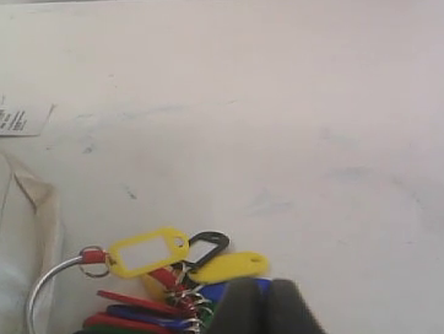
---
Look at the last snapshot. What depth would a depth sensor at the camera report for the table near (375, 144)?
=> 446 mm.
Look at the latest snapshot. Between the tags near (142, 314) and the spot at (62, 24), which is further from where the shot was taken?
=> The spot at (62, 24).
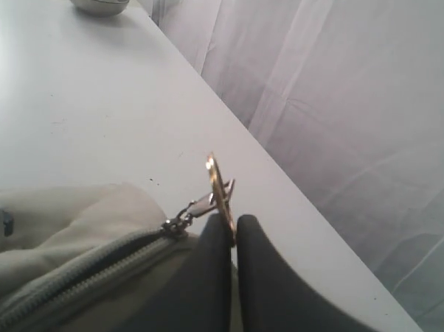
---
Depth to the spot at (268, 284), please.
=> 78 mm.
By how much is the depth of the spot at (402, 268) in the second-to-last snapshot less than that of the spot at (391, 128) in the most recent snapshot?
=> 171 mm.
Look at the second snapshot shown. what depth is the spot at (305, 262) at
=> 458 mm.
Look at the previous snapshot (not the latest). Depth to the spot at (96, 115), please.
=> 504 mm.
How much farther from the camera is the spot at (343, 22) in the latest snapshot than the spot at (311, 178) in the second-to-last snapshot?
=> 131 mm.
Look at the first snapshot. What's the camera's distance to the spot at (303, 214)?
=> 386 mm.
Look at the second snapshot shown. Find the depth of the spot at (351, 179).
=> 581 mm.
